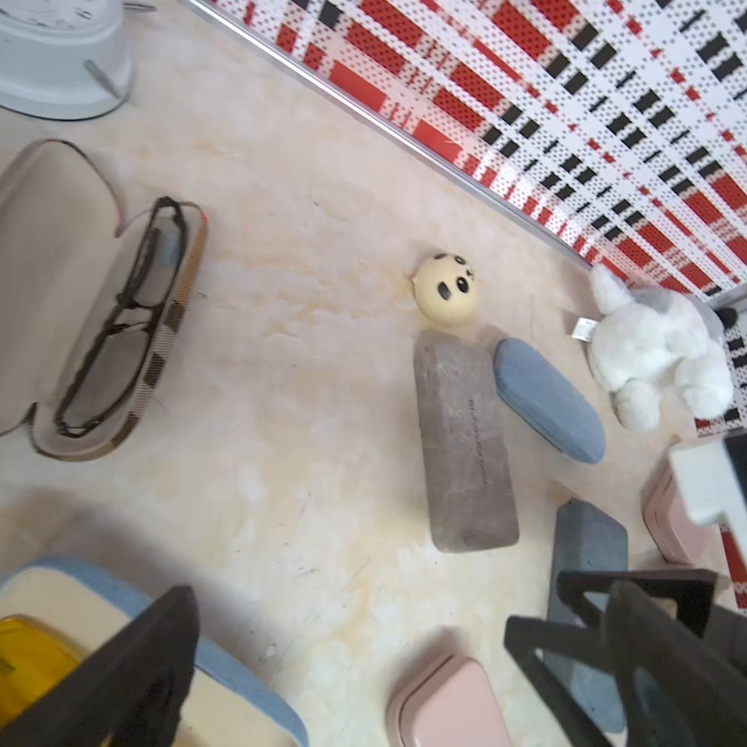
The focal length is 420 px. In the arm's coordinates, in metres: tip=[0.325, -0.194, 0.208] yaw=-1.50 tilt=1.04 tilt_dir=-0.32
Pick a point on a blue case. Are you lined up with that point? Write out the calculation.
Blue case: pixel (536, 390)
Spot straight below the gripper: (211, 594)
Error right in the image ≈ 0.260 m
Error up in the image ≈ 0.165 m
Image right, in the arm's axes = (cos(yaw), sin(yaw)) = (cos(-1.50), sin(-1.50)) = (0.071, -0.997)
Image up, in the arm's axes = (-sin(yaw), cos(yaw)) = (0.997, 0.071)
Move = error right × image right + error up × image up = 0.260 × (0.071, -0.997) + 0.165 × (0.997, 0.071) = (0.183, -0.248) m
New position = tip + move = (0.325, -0.194) + (0.183, -0.248) = (0.508, -0.442) m
Length of the move = √(0.183² + (-0.248)²) = 0.308 m
Lined up (within 0.02 m)? 0.308 ≥ 0.02, so no
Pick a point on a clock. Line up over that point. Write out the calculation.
Clock: pixel (42, 55)
Spot straight below the gripper: (211, 594)
Error right in the image ≈ -0.154 m
Error up in the image ≈ 0.269 m
Image right, in the arm's axes = (cos(yaw), sin(yaw)) = (cos(-1.50), sin(-1.50)) = (0.071, -0.997)
Image up, in the arm's axes = (-sin(yaw), cos(yaw)) = (0.997, 0.071)
Move = error right × image right + error up × image up = -0.154 × (0.071, -0.997) + 0.269 × (0.997, 0.071) = (0.257, 0.173) m
New position = tip + move = (0.325, -0.194) + (0.257, 0.173) = (0.582, -0.021) m
Length of the move = √(0.257² + 0.173²) = 0.310 m
Lined up before moving (within 0.02 m)? 0.310 ≥ 0.02, so no
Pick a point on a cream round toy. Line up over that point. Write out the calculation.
Cream round toy: pixel (444, 281)
Spot straight below the gripper: (211, 594)
Error right in the image ≈ 0.148 m
Error up in the image ≈ 0.238 m
Image right, in the arm's axes = (cos(yaw), sin(yaw)) = (cos(-1.50), sin(-1.50)) = (0.071, -0.997)
Image up, in the arm's axes = (-sin(yaw), cos(yaw)) = (0.997, 0.071)
Move = error right × image right + error up × image up = 0.148 × (0.071, -0.997) + 0.238 × (0.997, 0.071) = (0.248, -0.131) m
New position = tip + move = (0.325, -0.194) + (0.248, -0.131) = (0.573, -0.325) m
Length of the move = √(0.248² + (-0.131)²) = 0.280 m
Lined up before moving (within 0.02 m)? 0.280 ≥ 0.02, so no
